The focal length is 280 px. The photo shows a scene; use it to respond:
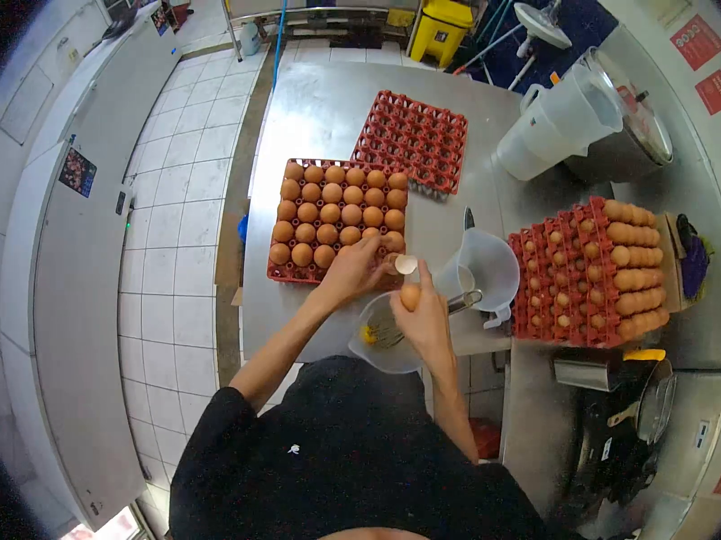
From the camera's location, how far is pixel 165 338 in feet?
4.288

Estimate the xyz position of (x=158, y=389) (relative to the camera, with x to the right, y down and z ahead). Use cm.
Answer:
(-127.2, 73.4, 126.5)

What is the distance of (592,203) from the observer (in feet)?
1.212

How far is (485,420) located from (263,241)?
56.27 inches

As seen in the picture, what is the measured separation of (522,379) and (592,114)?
29.74 inches

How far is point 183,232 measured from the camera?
54.71 inches

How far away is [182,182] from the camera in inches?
56.61

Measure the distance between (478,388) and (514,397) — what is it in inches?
32.99

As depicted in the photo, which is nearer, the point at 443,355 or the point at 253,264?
the point at 443,355

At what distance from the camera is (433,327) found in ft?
1.223

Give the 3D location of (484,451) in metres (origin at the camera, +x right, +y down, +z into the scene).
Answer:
(0.491, 0.754, 0.877)

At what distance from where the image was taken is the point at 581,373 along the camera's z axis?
505 mm

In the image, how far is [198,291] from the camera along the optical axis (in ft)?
4.443

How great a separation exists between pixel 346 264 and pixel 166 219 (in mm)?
1549

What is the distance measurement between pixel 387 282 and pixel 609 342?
46.2cm

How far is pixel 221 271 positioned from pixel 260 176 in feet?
3.028

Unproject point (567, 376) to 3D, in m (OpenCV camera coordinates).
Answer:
(0.558, 0.298, 0.563)

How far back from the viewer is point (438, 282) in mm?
662

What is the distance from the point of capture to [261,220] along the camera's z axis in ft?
2.115
